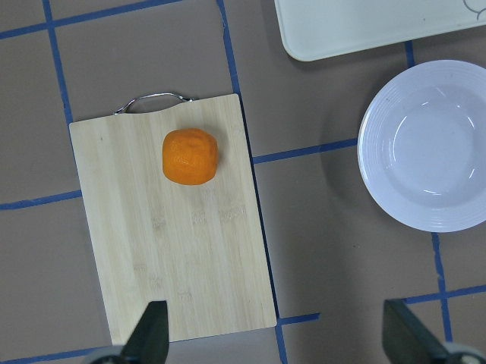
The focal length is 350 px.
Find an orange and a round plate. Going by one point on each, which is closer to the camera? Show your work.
Orange: pixel (190, 149), depth ≈ 41.7 cm
Round plate: pixel (422, 136), depth ≈ 48.3 cm
Compare the depths: 41.7 < 48.3
Answer: orange
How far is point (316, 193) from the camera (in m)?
0.50
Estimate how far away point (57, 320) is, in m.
0.53
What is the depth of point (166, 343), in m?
0.15
